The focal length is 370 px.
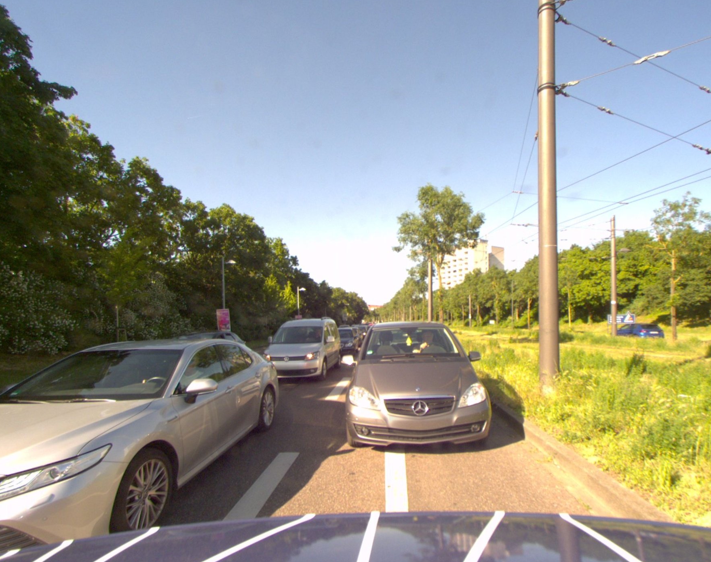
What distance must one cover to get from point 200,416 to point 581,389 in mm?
5772

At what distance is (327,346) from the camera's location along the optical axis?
1090 cm

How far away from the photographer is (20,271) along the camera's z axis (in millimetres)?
17371

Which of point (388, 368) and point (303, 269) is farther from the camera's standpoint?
point (303, 269)

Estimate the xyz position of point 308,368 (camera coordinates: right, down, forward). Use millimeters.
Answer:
(-1215, 2310, 9583)

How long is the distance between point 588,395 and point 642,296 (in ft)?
162

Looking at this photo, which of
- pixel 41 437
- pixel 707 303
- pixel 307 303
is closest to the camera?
pixel 41 437

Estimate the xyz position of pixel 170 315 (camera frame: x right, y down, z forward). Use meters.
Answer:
(-12.51, 2.43, 25.79)

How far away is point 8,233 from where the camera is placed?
37.8 feet

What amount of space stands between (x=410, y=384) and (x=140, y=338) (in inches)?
800

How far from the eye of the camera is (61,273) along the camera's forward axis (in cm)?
2031

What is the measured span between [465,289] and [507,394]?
55101 mm

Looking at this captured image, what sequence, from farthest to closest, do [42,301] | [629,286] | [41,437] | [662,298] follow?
[629,286]
[662,298]
[42,301]
[41,437]

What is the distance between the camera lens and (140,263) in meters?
20.5

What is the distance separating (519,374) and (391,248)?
13752 millimetres

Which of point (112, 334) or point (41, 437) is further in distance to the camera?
point (112, 334)

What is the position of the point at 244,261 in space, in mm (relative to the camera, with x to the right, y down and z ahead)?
(-8564, -1386, 29795)

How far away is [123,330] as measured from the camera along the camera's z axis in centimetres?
1970

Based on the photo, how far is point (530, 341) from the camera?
963 inches

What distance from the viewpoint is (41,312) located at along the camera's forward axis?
1673cm

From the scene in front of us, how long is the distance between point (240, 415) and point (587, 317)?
195 ft

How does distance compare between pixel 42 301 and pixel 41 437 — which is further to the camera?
pixel 42 301

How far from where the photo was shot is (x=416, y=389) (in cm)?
425
